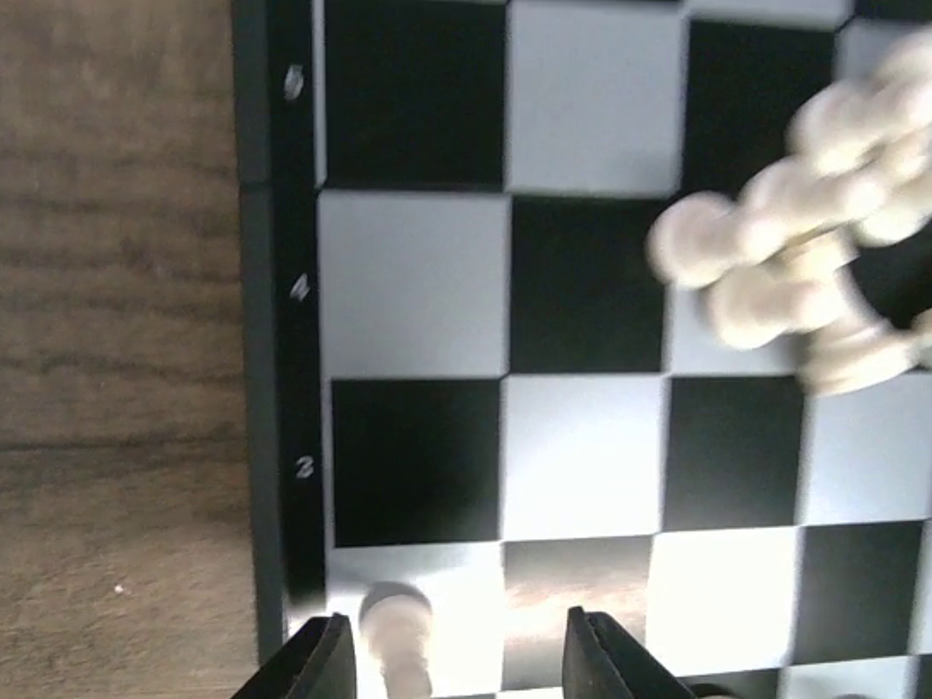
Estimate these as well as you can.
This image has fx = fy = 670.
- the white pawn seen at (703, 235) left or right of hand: right
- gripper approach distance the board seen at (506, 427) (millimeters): 40
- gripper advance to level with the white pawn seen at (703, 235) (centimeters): 4.7
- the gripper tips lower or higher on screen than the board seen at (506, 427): lower
